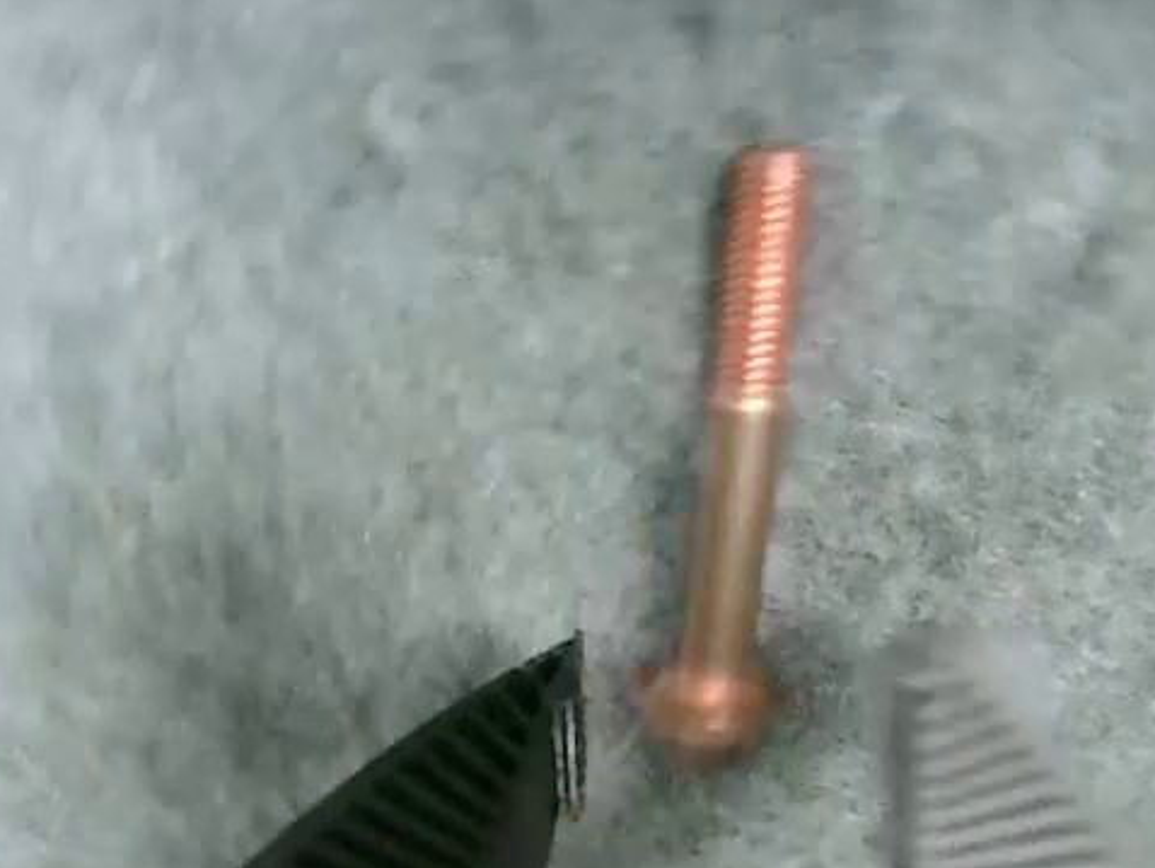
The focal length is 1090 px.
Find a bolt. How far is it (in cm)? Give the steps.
Pixel: (738, 453)
Edges: (703, 759), (750, 149)
Size in pixels = √((750 - 703)² + (759 - 149)²) = 612 px
Actual size ≈ 7.6 cm
Depth = focal length · actual size / size in pixels = 1090 · 7.6 / 612 = 13.5 cm
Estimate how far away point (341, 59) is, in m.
0.130
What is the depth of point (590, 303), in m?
0.136
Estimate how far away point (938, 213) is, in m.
0.125
